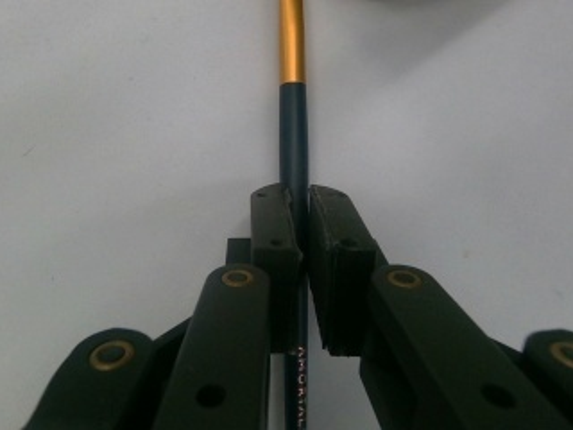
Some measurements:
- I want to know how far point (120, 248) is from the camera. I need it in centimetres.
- Its depth is about 10.5 centimetres.
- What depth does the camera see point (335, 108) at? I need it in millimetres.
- I'd say 116 millimetres.
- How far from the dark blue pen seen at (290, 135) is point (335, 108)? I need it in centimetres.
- My estimate is 1.7 centimetres.
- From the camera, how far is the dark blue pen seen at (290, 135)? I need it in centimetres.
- 11.0 centimetres.
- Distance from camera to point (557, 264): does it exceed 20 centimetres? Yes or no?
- No.
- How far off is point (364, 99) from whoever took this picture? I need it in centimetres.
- Close to 11.7 centimetres.
